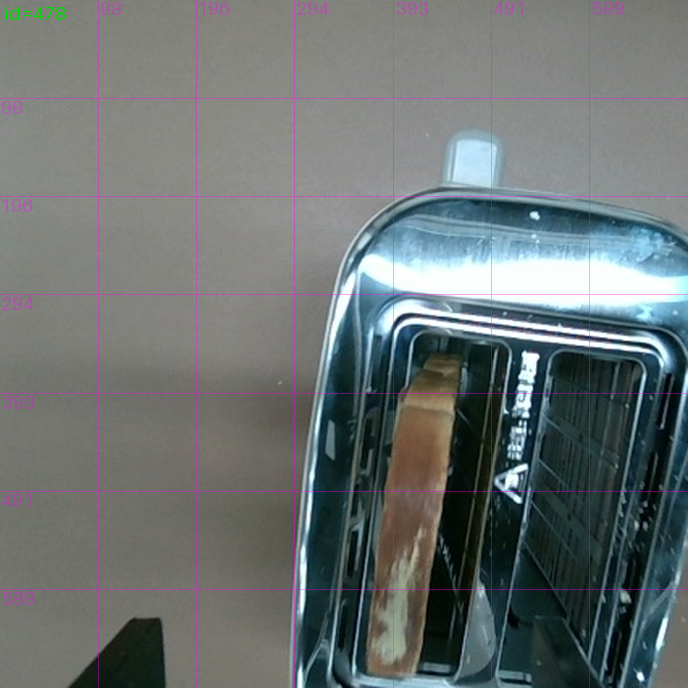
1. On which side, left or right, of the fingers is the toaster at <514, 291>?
Right, judging by the image.
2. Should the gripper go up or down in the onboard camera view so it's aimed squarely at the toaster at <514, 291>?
Up from the camera's view.
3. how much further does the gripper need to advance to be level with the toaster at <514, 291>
2.9 in from the fingertips.
